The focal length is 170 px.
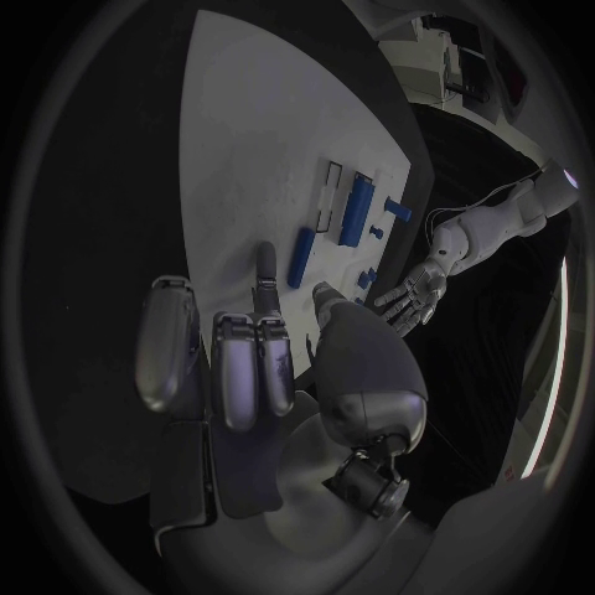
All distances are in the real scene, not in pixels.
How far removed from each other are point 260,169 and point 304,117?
51 mm

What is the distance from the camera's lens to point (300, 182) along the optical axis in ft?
0.43

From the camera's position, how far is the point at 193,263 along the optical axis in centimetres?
10.4

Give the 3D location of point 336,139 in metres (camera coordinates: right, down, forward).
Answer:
(0.041, -0.121, 0.130)

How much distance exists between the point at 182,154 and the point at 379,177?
242 mm

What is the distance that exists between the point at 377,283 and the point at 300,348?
0.30m

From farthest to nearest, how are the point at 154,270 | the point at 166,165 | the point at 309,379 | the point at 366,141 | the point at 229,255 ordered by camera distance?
1. the point at 309,379
2. the point at 366,141
3. the point at 229,255
4. the point at 154,270
5. the point at 166,165

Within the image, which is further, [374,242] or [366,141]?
[374,242]

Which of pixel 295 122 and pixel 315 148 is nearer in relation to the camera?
pixel 295 122

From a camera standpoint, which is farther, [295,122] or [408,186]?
[408,186]

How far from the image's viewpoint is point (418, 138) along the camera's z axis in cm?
24.1

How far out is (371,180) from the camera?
0.16 m

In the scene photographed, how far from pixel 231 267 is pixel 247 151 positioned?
70 mm

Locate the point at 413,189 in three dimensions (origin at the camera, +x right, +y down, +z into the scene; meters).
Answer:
(0.310, -0.224, 0.333)

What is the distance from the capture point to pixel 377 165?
7.34 inches

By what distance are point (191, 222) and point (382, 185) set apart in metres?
0.26

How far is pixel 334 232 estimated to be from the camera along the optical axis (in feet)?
0.56

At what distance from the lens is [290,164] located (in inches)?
4.60

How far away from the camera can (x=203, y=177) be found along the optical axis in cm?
8.3

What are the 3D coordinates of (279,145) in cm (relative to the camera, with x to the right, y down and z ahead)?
(-1.0, -8.9, 10.3)

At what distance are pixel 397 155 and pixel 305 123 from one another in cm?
21.1

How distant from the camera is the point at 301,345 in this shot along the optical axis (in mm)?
272

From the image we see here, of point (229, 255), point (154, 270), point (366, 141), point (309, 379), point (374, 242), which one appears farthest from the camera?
point (309, 379)
